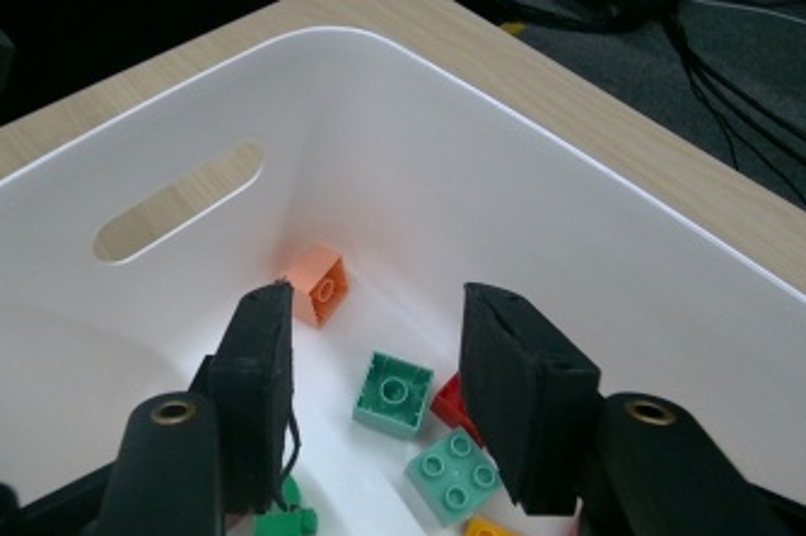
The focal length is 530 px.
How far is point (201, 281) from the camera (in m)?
0.262
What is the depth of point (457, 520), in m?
0.230
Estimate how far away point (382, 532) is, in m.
0.242
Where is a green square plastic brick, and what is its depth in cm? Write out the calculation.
Pixel: (392, 404)
Endpoints: (382, 431), (406, 363)
Apparent span = sqrt((406 - 382)^2 + (431 - 363)^2) = 72 px
Actual span ≈ 3.5 cm
Depth = focal length * actual span / apparent span = 530 * 3.5 / 72 = 25.8 cm
